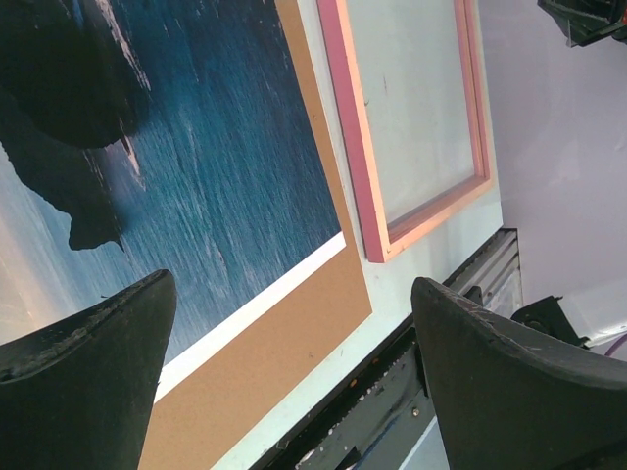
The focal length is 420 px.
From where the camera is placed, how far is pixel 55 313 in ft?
0.72

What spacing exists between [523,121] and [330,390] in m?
0.59

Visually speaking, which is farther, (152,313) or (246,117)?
(246,117)

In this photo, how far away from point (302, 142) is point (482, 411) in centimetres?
29.6

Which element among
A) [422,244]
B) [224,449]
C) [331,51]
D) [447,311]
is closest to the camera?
[447,311]

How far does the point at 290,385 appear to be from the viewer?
1.158ft

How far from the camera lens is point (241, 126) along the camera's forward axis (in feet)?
1.03

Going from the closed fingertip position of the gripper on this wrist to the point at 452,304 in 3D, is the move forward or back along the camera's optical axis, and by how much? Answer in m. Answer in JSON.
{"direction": "back", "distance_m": 0.035}

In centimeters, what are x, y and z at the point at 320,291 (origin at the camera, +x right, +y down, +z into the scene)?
(0.6, 5.1, 38.3)

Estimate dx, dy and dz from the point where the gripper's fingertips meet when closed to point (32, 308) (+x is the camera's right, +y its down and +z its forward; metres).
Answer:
(-0.137, 0.020, 0.061)

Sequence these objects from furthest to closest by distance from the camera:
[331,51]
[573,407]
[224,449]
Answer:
[331,51]
[224,449]
[573,407]

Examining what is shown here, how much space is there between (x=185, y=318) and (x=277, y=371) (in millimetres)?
102

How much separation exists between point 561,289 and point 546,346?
821mm

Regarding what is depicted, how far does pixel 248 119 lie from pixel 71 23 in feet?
0.42

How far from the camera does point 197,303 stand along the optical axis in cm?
28.4

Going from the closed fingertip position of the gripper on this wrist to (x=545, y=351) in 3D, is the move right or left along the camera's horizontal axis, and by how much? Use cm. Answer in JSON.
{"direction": "right", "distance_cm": 5.3}

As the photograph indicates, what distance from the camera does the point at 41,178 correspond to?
0.21 metres

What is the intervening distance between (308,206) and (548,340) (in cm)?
28.6

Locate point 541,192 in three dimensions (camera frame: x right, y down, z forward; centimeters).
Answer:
(40.1, -7.5, 75.7)

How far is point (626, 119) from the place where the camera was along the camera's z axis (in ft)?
2.13

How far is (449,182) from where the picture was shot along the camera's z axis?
23.11 inches

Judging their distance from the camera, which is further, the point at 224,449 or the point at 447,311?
the point at 224,449

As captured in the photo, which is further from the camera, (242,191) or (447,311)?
(242,191)

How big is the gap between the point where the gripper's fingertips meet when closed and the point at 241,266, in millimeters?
171

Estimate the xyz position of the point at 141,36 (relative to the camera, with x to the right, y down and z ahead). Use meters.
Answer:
(-0.106, -0.122, 0.253)

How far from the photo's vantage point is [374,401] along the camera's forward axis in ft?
1.48

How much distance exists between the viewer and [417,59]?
52.4 centimetres
